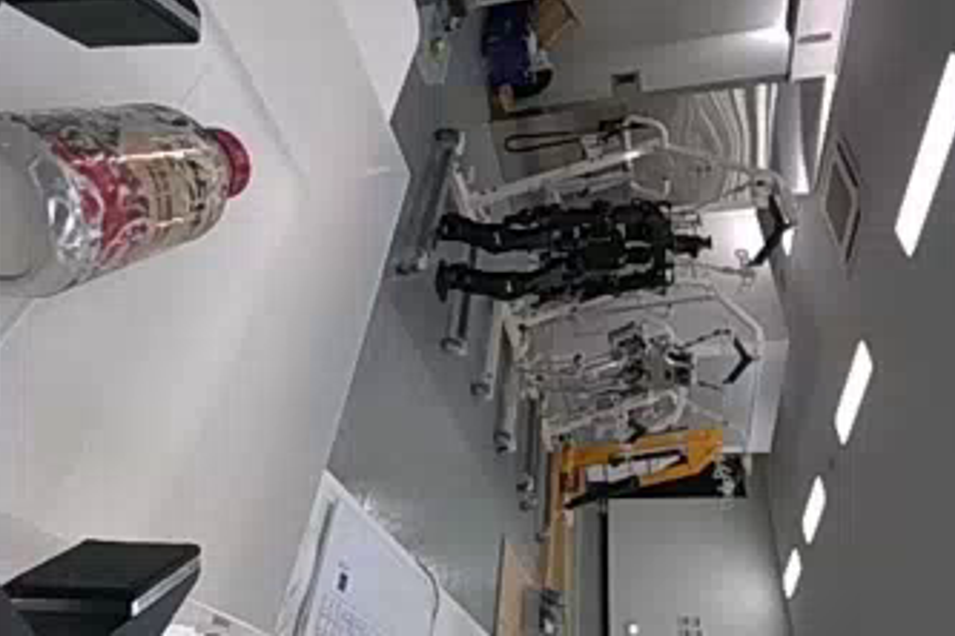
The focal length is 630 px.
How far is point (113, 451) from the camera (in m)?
0.31
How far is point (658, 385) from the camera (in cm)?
404.0
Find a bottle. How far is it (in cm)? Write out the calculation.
Position in the image: (119, 179)
Edge pixels: (113, 106), (125, 266)
Span in pixels = √((125 - 113)² + (266 - 106)²) = 160 px
Actual span ≈ 6.4 cm
Distance = focal length · actual span / span in pixels = 630 · 6.4 / 160 = 25.2 cm
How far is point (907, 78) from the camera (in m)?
3.81
